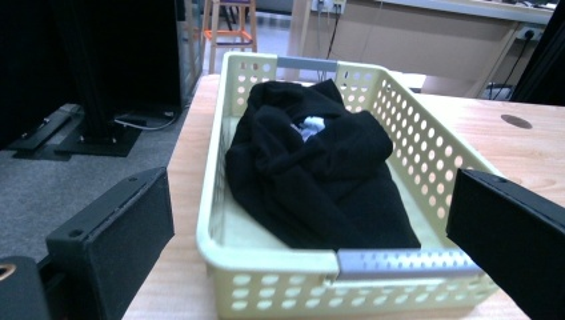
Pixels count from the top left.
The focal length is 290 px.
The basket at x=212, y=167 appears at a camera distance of 0.18 m.
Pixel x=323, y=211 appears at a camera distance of 0.21 m.
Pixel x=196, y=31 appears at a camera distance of 1.82 m.
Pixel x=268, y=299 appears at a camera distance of 0.17 m.
